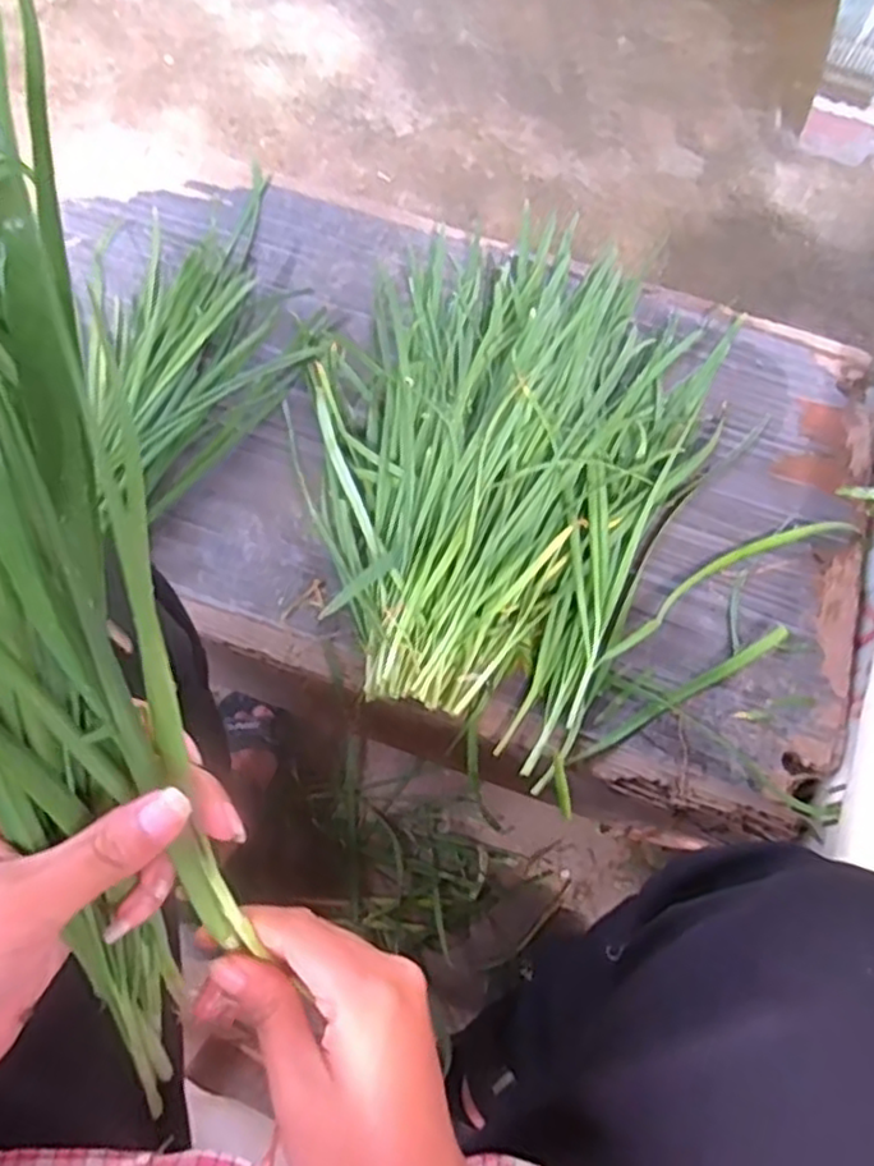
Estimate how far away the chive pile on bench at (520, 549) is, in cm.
56.4
